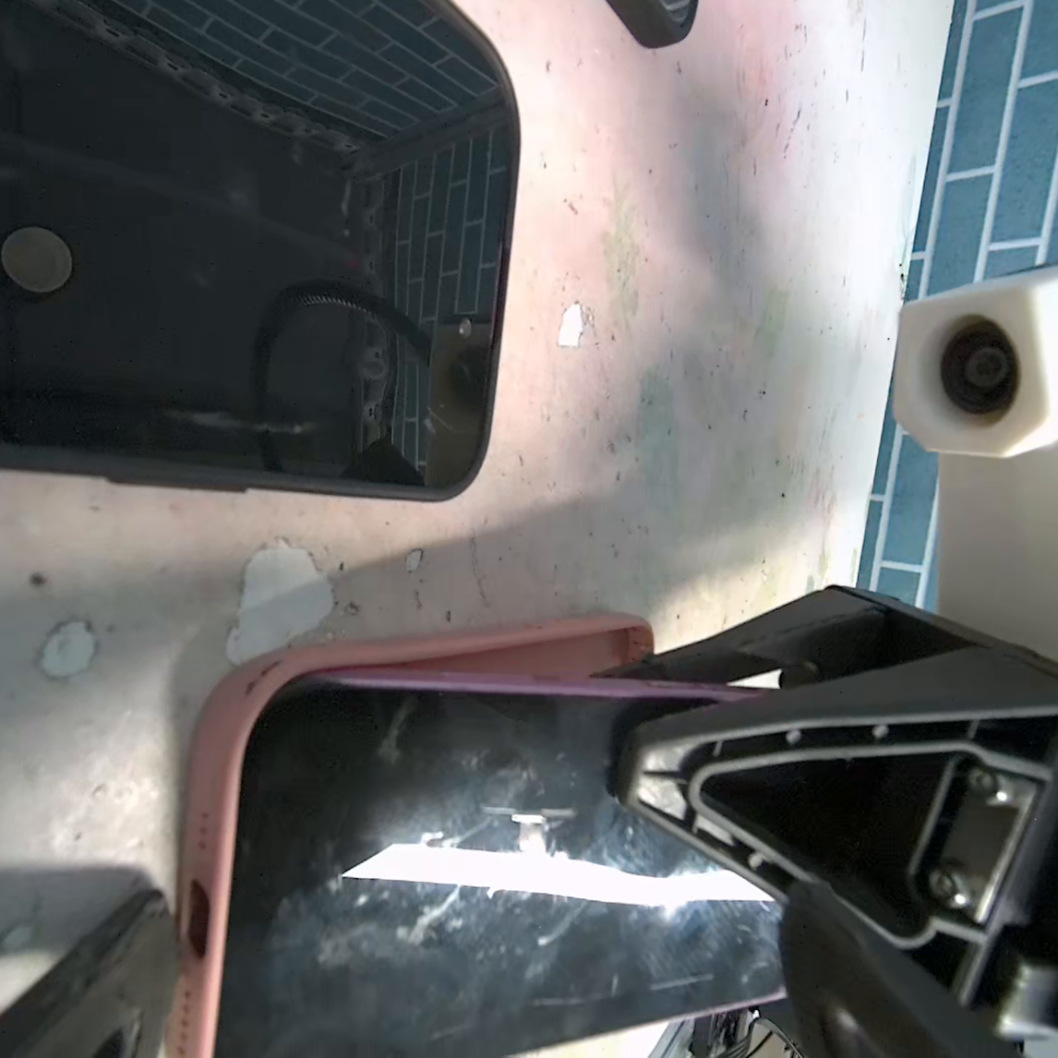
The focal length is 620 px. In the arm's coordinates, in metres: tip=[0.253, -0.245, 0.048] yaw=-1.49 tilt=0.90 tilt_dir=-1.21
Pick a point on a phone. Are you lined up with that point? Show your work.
Phone: pixel (462, 909)
Spot straight below the gripper: (392, 866)
Error right in the picture ≈ 0.012 m
Error up in the picture ≈ -0.014 m
Picture right, in the arm's axes = (cos(yaw), sin(yaw)) = (cos(-1.49), sin(-1.49)) = (0.081, -0.997)
Picture up, in the arm's axes = (-sin(yaw), cos(yaw)) = (0.997, 0.081)
Move = error right · picture right + error up · picture up = 0.012 · (0.081, -0.997) + (-0.014) · (0.997, 0.081) = (-0.013, -0.013) m
Goal = tip + move = (0.253, -0.245) + (-0.013, -0.013) = (0.240, -0.258) m
Length of the move = √((-0.013)² + (-0.013)²) = 0.018 m
Lined up (within 0.02 m)? 0.018 < 0.02, so yes
